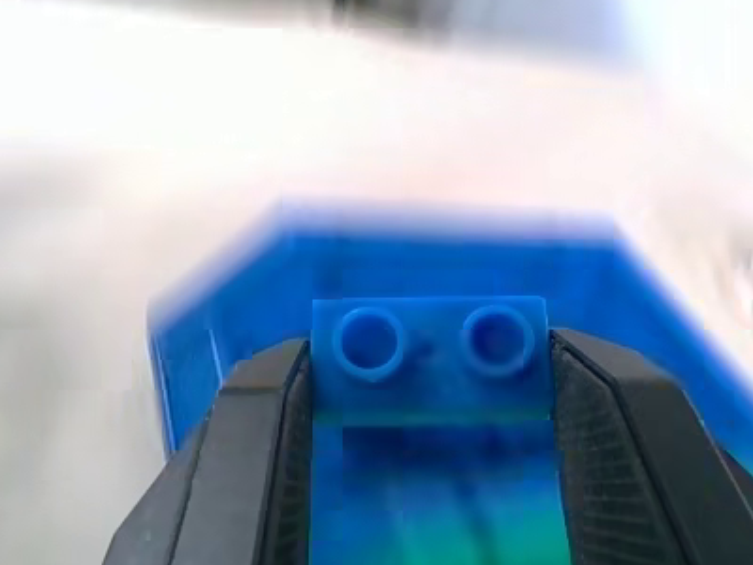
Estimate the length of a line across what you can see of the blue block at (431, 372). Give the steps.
Physical size: about 1.7 cm
Opposite edges: (430, 296), (433, 424)
Size in the image = sqrt((433 - 430)^2 + (424 - 296)^2) = 128 px
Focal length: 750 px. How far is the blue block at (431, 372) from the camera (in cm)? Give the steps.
Depth = focal length * physical size / size in the image = 750 * 1.7 / 128 = 10.0 cm
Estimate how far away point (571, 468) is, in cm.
8.9
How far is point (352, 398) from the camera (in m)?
0.098
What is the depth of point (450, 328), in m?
0.099
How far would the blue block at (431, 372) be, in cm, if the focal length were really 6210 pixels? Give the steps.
Depth = focal length * physical size / size in the image = 6210 * 1.7 / 128 = 82.5 cm
